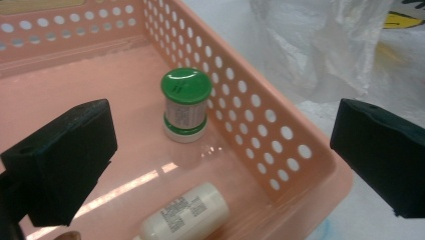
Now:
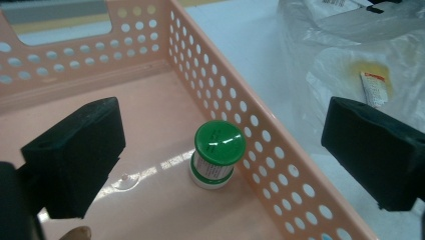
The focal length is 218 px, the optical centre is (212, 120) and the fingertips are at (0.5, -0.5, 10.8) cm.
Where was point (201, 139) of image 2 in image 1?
[166, 80]
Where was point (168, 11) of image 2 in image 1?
out of view
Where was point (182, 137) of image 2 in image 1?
[159, 98]
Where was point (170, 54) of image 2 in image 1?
[147, 27]
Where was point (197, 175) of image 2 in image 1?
[170, 127]
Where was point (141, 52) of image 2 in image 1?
[118, 26]
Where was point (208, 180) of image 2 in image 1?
[182, 130]
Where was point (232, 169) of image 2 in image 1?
[204, 119]
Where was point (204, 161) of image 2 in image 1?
[171, 102]
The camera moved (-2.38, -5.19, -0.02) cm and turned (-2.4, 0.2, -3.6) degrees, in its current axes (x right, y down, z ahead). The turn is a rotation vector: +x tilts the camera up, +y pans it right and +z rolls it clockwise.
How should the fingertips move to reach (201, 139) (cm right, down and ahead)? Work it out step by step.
Match in image 1: (166, 80)
Lens distortion: small
With the camera's turn undone = (166, 80) rotated by (2.4, -0.2, 3.6) degrees = (168, 68)
Disparity in y = 68 − 139 = -71 px
Pixels from centre = 68 − 120 = -52 px
Depth = (focal length × move down − pixels from centre × move ahead) / disparity = (218 × (-5.19) − (-52) × (-0.02)) / (-71) = (-1131.42 − 1.04) / (-71) = -1132.46 / (-71) = 16.0 cm
Right of the camera = (x − centre x) × depth / focal length = (201 − 212) × 16.0 / 218 = -0.8 cm
Down from the camera = (y − centre y) × depth / focal length = (139 − 120) × 16.0 / 218 = 1.4 cm
From the fingertips = (right, down, depth) − fingertips = (-0.8, 1.4, 16.0) − (0.5, -0.5, 10.8) = (-1.3, 1.9, 5.2) cm
Between the fingers? no
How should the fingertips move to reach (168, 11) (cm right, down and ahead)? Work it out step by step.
Match in image 1: out of view, so can't triangulate
Depth by eye ≈ 23.0 cm
Right of the camera = (x − centre x) × depth / focal length = (168 − 212) × 23.0 / 218 = -4.6 cm
Down from the camera = (y − centre y) × depth / focal length = (11 − 120) × 23.0 / 218 = -11.5 cm
From the fingertips = (right, down, depth) − fingertips = (-4.6, -11.5, 23.0) − (0.5, -0.5, 10.8) = (-5.1, -11.0, 12.2) cm
Between the fingers? no
